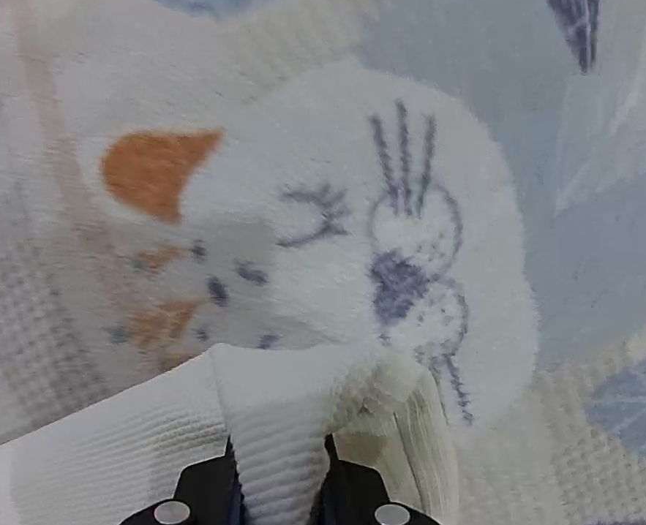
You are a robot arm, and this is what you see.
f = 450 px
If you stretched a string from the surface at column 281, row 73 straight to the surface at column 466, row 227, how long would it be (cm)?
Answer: Roughly 9.9 centimetres
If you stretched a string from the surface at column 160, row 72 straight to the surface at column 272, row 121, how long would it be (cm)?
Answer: Roughly 5.5 centimetres
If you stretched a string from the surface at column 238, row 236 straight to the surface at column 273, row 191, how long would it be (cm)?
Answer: Roughly 2.3 centimetres
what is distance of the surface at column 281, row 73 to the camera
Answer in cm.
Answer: Roughly 18.0 centimetres
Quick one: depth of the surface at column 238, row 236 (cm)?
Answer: Roughly 17.7 centimetres
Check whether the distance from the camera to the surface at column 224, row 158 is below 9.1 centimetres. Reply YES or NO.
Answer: NO
